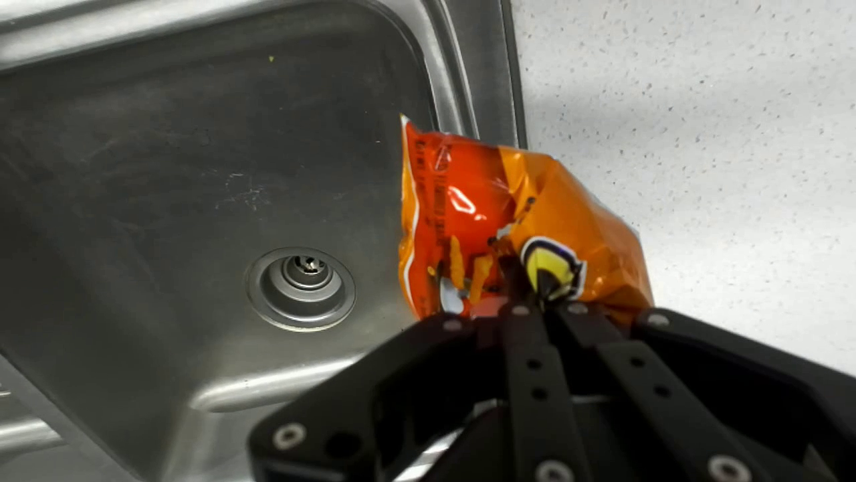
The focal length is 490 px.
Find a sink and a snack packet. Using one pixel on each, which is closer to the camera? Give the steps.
Sink: at (487, 74), depth ≈ 27.1 cm
Snack packet: at (521, 221), depth ≈ 14.7 cm
Comparison: 14.7 < 27.1
Answer: snack packet
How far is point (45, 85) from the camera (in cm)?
37.5
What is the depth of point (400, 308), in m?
0.54
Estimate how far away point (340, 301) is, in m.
0.55
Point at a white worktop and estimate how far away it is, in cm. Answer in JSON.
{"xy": [722, 201], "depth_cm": 33.5}
